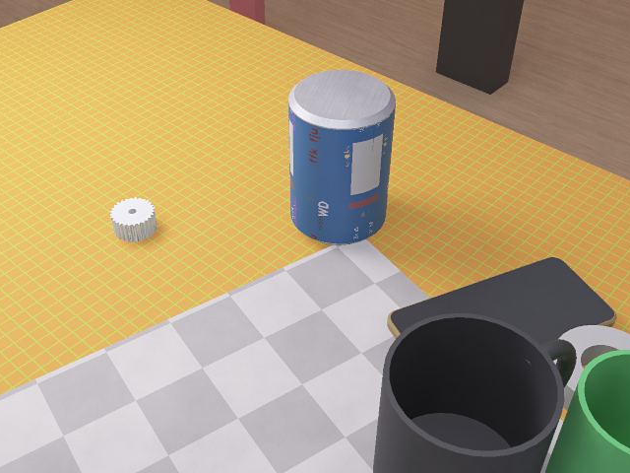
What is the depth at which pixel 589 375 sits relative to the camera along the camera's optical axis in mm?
395

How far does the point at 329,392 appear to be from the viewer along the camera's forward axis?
478 millimetres

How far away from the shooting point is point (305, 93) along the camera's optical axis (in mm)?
532

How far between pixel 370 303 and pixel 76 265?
0.709 ft

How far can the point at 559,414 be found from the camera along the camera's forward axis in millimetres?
362

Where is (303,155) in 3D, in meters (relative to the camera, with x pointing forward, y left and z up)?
(0.534, 0.008, 0.056)

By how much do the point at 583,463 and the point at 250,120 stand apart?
436 millimetres

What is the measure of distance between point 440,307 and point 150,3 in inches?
22.07

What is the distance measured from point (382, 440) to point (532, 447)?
78mm

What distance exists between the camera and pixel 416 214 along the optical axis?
24.00 inches

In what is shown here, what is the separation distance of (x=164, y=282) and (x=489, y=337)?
24.4 centimetres

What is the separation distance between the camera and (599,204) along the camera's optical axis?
620mm

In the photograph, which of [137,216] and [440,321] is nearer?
[440,321]

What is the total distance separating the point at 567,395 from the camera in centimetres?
46.5

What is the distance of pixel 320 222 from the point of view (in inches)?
22.17

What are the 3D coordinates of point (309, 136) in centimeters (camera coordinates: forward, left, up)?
(51.9, 0.4, 6.7)

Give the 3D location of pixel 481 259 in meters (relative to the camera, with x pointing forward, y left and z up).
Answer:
(0.571, -0.123, -0.017)

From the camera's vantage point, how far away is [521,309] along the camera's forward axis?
520 millimetres

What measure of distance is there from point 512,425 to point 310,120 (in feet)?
0.747
